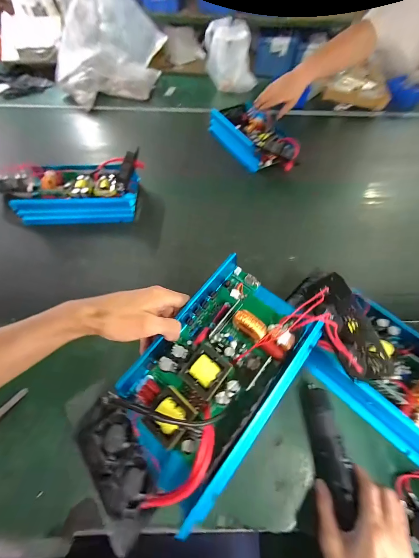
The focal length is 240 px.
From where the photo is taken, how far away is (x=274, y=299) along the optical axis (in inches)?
13.69

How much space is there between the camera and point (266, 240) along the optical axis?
0.692m

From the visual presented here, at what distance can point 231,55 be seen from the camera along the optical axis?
829mm

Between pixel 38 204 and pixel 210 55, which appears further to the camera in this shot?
pixel 210 55

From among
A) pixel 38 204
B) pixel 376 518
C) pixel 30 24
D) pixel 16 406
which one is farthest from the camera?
pixel 30 24

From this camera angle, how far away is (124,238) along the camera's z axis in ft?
1.959

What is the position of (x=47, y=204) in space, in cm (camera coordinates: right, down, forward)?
(-38.2, -17.5, 57.2)

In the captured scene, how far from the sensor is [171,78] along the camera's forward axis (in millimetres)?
973

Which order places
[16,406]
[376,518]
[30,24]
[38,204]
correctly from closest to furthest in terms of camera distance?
[376,518] < [16,406] < [38,204] < [30,24]

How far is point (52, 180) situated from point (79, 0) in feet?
2.174

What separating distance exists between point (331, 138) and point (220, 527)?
114.7cm

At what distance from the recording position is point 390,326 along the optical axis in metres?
0.398

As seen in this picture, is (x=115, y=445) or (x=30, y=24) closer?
(x=115, y=445)

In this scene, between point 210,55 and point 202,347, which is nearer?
point 202,347

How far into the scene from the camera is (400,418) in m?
0.336

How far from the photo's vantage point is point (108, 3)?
118.3cm

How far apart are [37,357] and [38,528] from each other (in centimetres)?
27.9

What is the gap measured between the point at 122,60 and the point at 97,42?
3.52 inches

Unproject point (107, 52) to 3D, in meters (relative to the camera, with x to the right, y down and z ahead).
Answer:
(-0.353, -0.789, 0.846)

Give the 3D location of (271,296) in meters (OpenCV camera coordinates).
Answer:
(0.089, 0.026, 0.350)

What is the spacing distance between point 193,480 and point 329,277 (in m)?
0.284

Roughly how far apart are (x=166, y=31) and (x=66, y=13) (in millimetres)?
1777

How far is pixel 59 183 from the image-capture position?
24.04 inches
